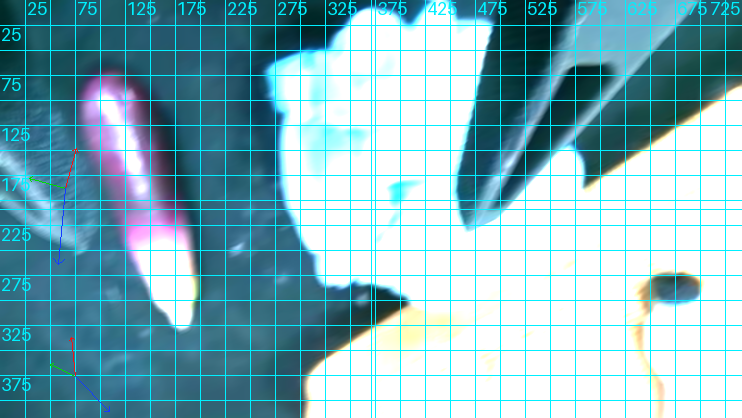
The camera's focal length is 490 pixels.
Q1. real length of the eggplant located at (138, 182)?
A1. That's around 17.2 cm.

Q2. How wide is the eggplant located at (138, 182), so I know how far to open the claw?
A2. I'd put it at 3.9 cm.

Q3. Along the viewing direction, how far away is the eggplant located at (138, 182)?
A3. The camera is 27.9 cm from the eggplant located at (138, 182).

